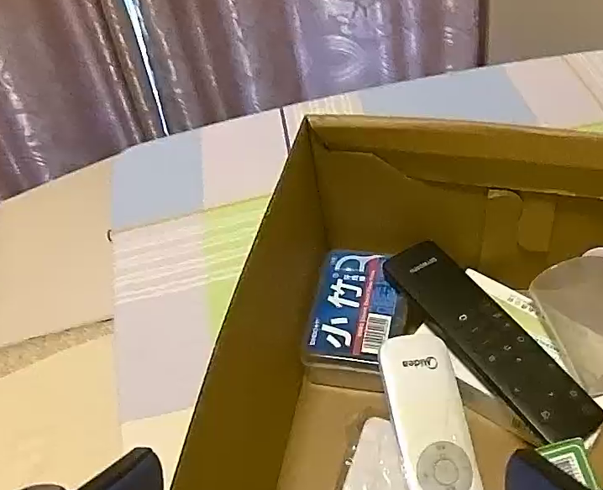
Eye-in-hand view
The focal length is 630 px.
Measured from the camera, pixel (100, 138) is 1482 mm away.
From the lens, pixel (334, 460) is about 328 mm away.
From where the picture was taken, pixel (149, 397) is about 374 mm away.
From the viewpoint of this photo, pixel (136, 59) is 1348 mm away.
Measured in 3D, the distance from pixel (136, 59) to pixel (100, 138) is 240 mm.
